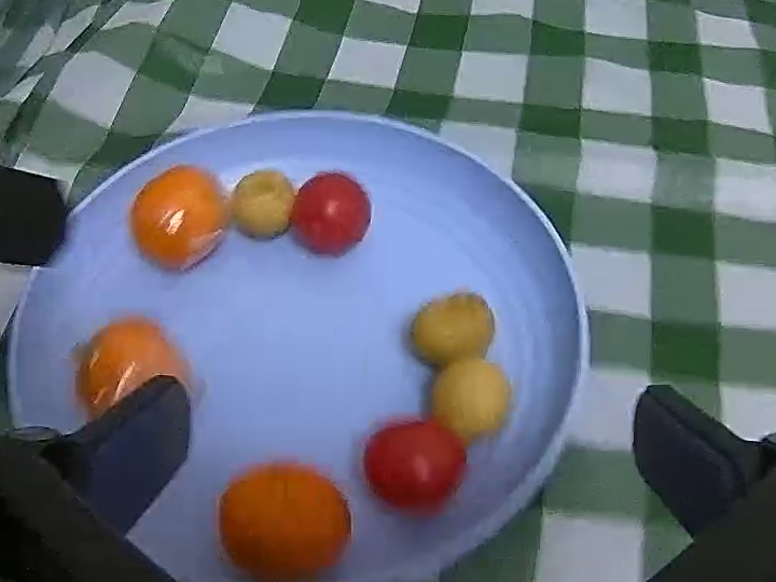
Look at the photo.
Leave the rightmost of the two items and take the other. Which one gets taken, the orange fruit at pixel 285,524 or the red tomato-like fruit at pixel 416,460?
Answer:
the orange fruit
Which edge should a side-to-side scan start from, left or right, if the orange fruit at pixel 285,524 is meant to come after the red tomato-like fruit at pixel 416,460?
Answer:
right
